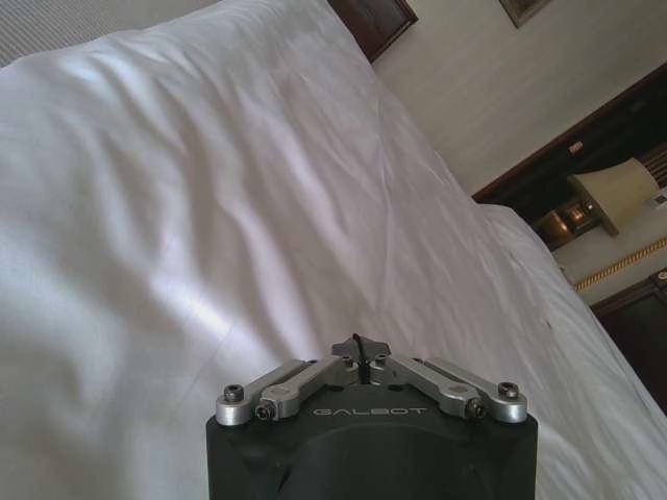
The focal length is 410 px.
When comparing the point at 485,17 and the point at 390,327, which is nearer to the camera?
the point at 390,327

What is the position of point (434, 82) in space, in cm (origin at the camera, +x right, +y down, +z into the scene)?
(77.4, -136.9, 322.3)

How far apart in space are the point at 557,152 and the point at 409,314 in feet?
11.719

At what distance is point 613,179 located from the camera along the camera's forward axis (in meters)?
2.237

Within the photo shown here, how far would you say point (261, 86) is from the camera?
437 millimetres

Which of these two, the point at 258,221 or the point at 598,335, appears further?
the point at 598,335

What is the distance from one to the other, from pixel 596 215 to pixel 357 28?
1.852 metres

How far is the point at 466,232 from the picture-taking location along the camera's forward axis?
917mm

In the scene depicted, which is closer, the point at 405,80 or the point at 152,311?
the point at 152,311

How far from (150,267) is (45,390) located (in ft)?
0.235

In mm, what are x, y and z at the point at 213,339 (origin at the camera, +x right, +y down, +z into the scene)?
(-61, 41, 204)

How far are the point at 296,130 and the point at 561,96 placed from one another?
11.592 ft

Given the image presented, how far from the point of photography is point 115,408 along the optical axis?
15.5 centimetres

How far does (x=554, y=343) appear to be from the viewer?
1048mm

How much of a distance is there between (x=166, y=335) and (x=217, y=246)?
0.068 metres

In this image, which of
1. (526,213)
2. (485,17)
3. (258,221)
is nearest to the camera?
(258,221)

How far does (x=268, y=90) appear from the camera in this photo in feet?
1.462

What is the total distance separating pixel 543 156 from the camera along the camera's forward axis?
133.92 inches

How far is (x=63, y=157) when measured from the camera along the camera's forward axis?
191 mm

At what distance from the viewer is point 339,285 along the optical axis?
333 millimetres

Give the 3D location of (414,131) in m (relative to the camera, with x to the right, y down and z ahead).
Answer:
(0.225, -0.357, 1.175)

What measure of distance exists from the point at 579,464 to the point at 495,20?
10.517ft

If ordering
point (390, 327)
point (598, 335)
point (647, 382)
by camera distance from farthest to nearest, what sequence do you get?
point (647, 382), point (598, 335), point (390, 327)
